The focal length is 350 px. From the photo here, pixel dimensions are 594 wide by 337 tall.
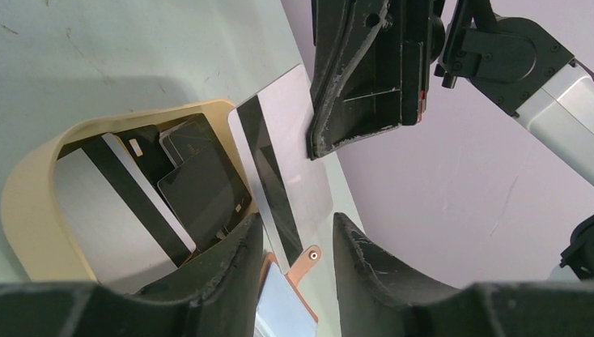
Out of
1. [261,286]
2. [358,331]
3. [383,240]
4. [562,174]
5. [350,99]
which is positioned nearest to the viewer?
[358,331]

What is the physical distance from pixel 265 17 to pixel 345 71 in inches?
17.25

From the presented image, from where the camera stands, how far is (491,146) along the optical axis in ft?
2.189

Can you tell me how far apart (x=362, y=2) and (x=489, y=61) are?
0.128 metres

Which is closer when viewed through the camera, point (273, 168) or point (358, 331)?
point (358, 331)

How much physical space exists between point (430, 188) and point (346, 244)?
672 millimetres

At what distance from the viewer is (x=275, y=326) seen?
11.77 inches

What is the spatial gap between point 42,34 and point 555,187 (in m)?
0.782

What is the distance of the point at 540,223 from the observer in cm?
66.6

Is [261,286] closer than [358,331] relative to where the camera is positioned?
No

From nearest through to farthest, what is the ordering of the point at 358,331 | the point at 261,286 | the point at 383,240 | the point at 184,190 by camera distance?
1. the point at 358,331
2. the point at 184,190
3. the point at 261,286
4. the point at 383,240

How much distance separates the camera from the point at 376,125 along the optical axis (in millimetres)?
211

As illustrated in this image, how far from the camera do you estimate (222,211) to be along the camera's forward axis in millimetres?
263

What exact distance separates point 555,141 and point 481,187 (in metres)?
0.451

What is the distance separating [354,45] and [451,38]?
5.05 inches

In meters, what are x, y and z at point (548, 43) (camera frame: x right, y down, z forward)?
(0.181, -0.090, 0.249)

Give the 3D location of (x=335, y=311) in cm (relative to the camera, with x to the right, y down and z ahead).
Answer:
(5.0, 18.7, 44.8)

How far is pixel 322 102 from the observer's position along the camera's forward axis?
0.567 feet

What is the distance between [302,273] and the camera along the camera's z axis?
0.382 meters

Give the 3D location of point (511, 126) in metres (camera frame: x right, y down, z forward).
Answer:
(0.405, -0.079, 0.650)

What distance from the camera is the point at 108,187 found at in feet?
0.603

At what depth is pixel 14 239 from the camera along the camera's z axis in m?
0.144

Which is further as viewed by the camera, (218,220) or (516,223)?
(516,223)
